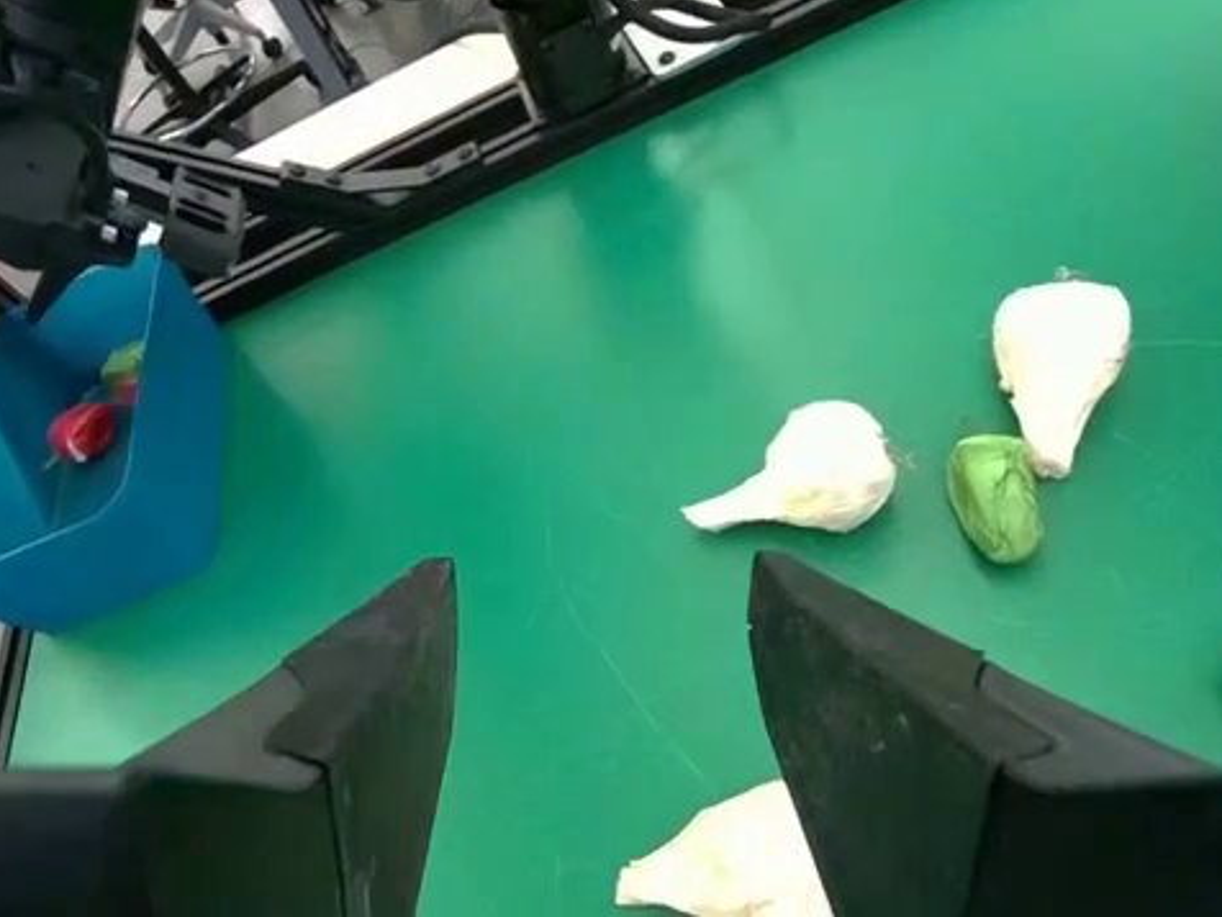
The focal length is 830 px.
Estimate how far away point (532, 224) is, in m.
0.442
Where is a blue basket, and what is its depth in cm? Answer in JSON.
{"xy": [47, 543], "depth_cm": 34.4}
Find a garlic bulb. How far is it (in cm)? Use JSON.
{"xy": [822, 484], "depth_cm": 26.4}
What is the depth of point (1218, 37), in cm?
34.2
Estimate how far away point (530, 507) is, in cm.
34.3
